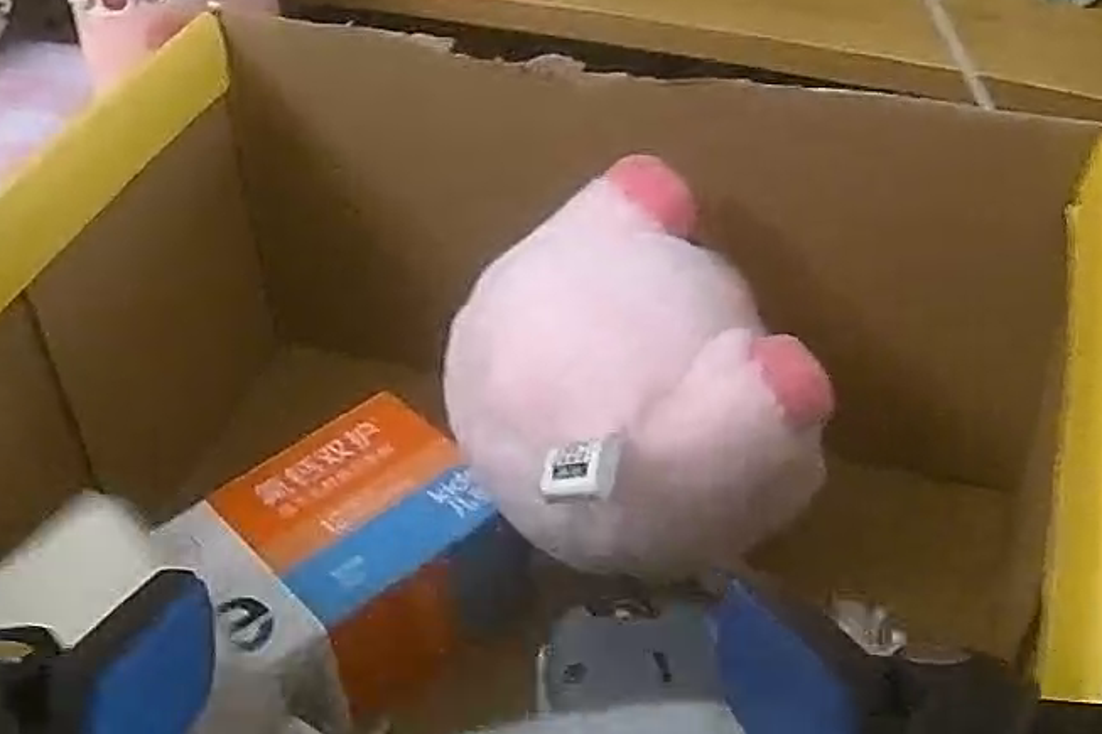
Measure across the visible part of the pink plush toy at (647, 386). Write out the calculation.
Actual size: about 6.8 cm
Endpoints: (492, 503), (756, 306)
Size in the image = sqrt((756 - 492)^2 + (503 - 306)^2) = 329 px
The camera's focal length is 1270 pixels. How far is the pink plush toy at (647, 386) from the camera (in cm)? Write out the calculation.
Distance from the camera = focal length * actual size / size in the image = 1270 * 6.8 / 329 = 26.2 cm
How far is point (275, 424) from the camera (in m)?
0.375
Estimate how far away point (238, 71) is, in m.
0.343
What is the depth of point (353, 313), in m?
0.379
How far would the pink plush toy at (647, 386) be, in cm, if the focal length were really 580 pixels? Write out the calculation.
Distance from the camera = focal length * actual size / size in the image = 580 * 6.8 / 329 = 12.0 cm
